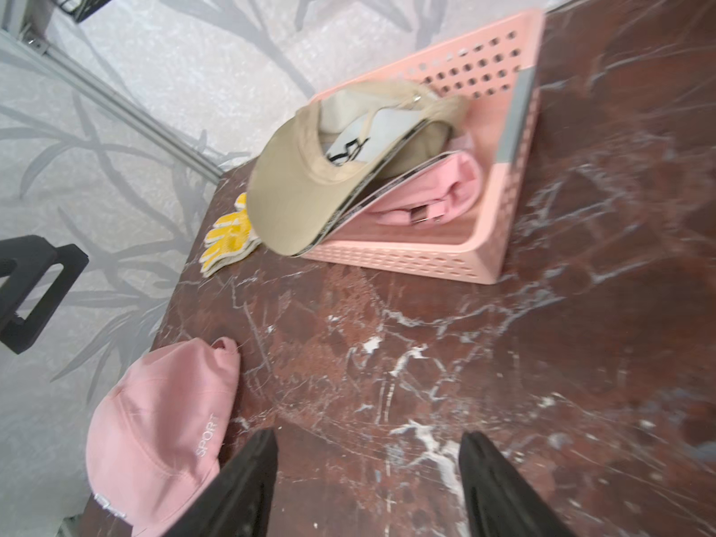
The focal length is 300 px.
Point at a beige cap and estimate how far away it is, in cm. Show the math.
Location: (302, 191)
Edges: (250, 219), (428, 87)
Size in pixels = sqrt((428 - 250)^2 + (219 - 87)^2) = 222 px
Real size: about 23.2 cm
Depth = focal length * real size / size in pixels = 300 * 23.2 / 222 = 31.4 cm
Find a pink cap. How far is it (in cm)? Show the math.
Location: (162, 416)
Edges: (92, 418), (220, 445)
Size in pixels = sqrt((220 - 92)^2 + (445 - 418)^2) = 131 px
Real size: about 14.3 cm
Depth = focal length * real size / size in pixels = 300 * 14.3 / 131 = 32.7 cm
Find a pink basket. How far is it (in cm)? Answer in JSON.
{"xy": [481, 66], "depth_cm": 30.2}
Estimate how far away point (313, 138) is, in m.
0.344
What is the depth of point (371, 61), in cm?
47.4
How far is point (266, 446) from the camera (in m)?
0.087
